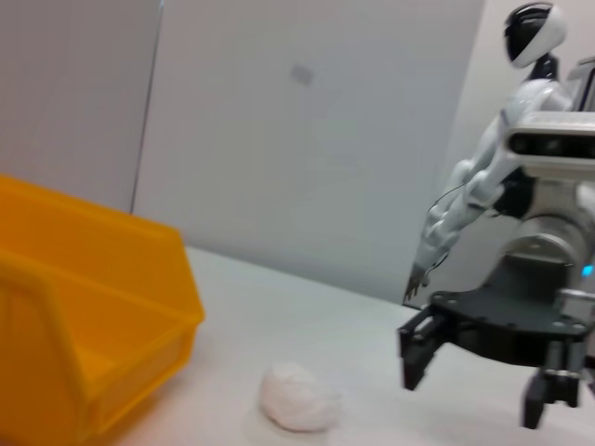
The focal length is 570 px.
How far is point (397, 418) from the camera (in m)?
0.461
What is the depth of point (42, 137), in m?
0.741
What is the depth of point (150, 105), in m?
0.756
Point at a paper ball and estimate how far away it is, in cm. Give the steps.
Location: (299, 399)
Endpoints: (285, 429), (313, 374)
Apparent size = sqrt((313 - 285)**2 + (429 - 374)**2) = 62 px
Real size ~ 4.3 cm
Distance = focal length * real size / apparent size = 570 * 4.3 / 62 = 39.5 cm
